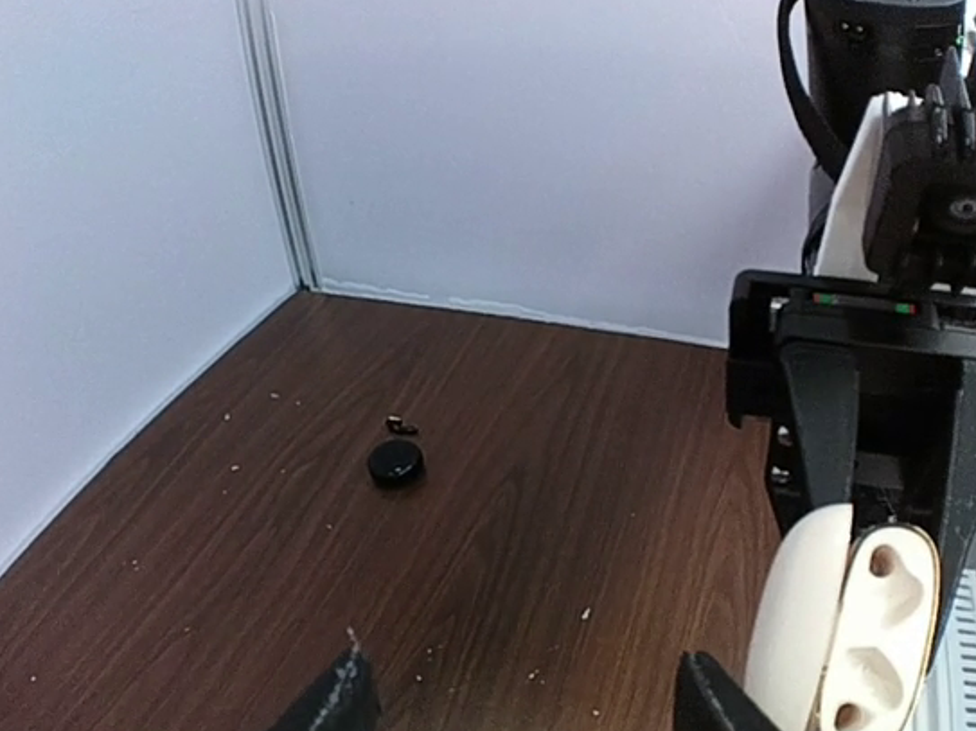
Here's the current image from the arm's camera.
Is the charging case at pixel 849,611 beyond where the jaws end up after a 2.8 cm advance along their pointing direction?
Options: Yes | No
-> No
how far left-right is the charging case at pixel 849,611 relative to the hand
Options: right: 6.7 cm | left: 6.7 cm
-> right: 6.7 cm
